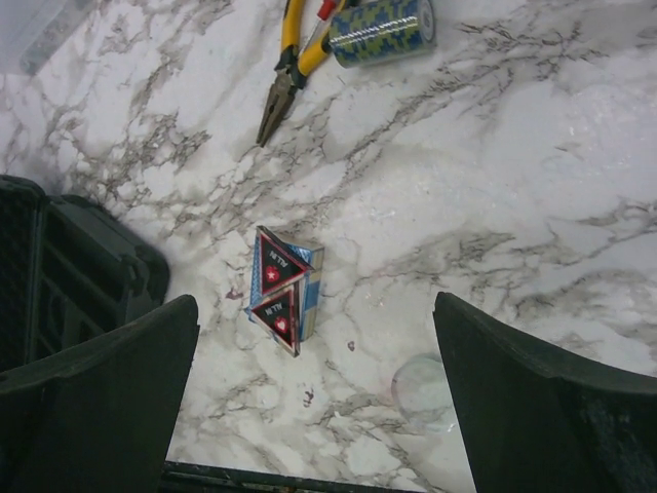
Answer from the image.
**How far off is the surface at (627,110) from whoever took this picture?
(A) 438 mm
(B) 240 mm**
B

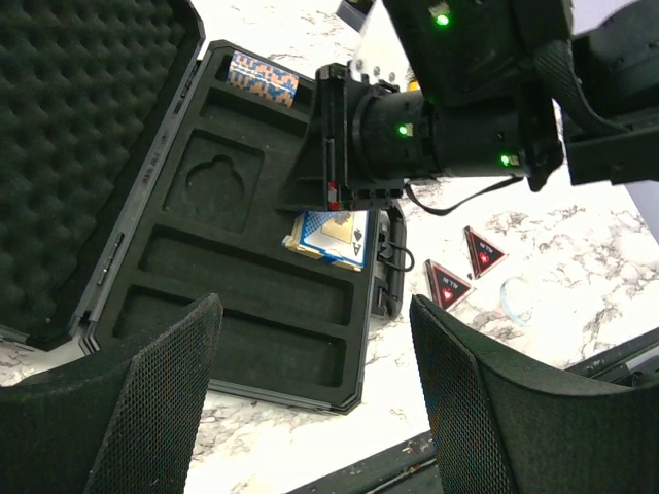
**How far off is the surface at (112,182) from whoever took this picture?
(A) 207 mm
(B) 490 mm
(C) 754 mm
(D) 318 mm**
D

